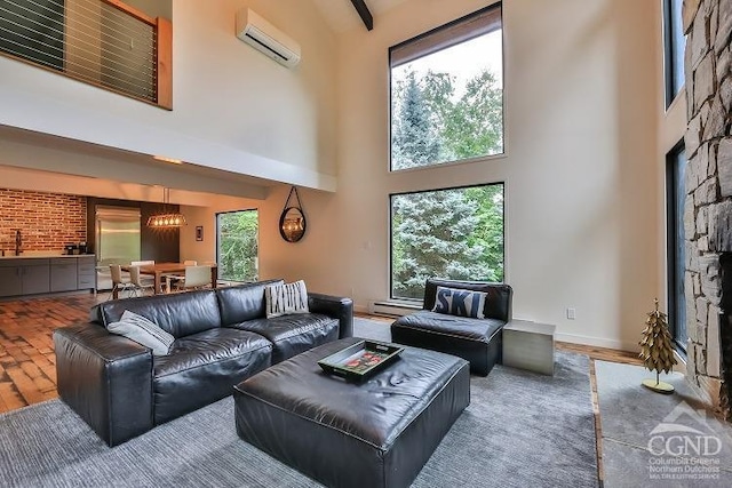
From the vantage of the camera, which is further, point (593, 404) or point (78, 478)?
point (593, 404)

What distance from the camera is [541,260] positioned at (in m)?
4.11

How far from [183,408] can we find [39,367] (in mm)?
2005

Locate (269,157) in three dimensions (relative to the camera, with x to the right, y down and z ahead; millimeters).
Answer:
(-1427, -1284, 4879)

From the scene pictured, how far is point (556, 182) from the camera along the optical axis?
4016 millimetres

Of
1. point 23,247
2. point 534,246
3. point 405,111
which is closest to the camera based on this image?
point 534,246

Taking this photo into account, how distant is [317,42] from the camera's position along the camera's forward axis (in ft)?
18.9

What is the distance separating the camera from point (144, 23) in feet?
12.1

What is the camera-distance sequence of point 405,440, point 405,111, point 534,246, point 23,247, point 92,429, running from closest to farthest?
point 405,440, point 92,429, point 534,246, point 405,111, point 23,247

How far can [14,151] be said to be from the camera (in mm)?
3545

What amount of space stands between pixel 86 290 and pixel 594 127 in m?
9.72

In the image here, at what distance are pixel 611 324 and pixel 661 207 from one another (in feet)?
4.42

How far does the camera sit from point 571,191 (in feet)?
12.9

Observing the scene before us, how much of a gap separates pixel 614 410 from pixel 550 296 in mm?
2202

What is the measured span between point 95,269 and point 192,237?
89.1 inches

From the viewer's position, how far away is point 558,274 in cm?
400

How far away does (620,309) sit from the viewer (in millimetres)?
3688

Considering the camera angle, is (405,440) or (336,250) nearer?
(405,440)

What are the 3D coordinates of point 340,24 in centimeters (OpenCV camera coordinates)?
(-46, -390, 588)

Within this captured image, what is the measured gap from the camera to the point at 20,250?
6711mm

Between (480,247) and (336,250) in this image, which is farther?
(336,250)

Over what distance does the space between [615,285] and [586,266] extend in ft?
1.11

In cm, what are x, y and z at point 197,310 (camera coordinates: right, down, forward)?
(-157, 62, 307)
